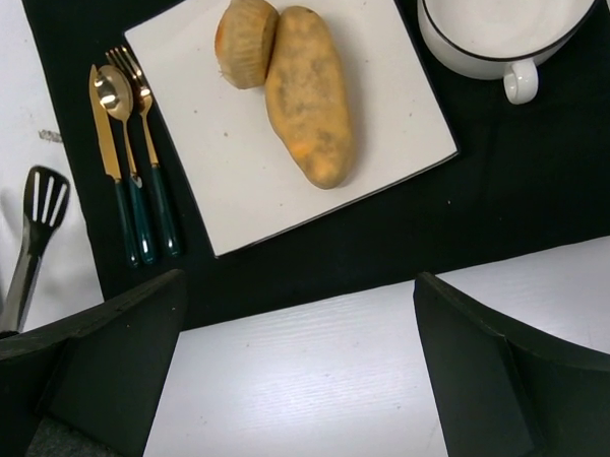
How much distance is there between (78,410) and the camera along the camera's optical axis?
0.283 ft

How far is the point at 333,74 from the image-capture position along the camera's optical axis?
0.919ft

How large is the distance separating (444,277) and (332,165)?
0.125 metres

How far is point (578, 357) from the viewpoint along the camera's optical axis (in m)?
0.068

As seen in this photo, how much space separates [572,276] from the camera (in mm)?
286

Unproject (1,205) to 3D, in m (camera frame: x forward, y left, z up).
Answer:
(0.433, 0.327, 0.025)

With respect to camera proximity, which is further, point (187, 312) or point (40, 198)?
point (40, 198)

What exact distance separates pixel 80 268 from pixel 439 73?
382mm

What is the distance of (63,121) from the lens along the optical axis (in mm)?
395

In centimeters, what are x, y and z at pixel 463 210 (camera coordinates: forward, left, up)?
(29.4, -11.8, 1.3)

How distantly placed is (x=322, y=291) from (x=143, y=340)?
0.223m

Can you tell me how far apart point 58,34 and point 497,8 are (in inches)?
15.45

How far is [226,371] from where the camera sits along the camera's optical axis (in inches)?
14.66

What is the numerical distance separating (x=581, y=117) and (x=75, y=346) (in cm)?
31.8

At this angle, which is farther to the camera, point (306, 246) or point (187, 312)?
point (187, 312)

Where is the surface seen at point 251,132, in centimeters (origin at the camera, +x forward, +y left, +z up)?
(33.4, 4.4, 8.0)

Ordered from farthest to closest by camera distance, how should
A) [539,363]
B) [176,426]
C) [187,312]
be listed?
1. [176,426]
2. [187,312]
3. [539,363]

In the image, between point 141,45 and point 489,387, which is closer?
point 489,387

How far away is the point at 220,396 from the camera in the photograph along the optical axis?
37.6 cm

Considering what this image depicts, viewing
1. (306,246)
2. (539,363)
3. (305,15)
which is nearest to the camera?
(539,363)

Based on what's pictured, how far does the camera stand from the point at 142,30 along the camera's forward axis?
13.48 inches

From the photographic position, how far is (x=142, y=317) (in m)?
0.116

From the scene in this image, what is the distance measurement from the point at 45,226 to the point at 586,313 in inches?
19.22
